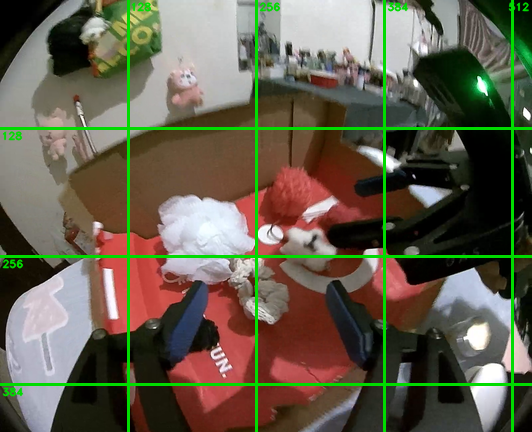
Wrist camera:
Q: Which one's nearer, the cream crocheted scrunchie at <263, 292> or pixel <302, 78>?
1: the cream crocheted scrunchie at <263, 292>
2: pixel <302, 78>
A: 1
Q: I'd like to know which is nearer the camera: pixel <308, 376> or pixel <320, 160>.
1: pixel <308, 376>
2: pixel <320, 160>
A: 1
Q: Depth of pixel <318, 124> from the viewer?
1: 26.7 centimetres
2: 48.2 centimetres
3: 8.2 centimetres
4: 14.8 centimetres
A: 1
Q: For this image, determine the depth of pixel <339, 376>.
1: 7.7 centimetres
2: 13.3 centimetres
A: 2
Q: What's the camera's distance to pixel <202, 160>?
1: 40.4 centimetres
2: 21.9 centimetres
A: 2
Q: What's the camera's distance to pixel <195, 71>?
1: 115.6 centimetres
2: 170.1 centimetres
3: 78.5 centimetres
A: 3
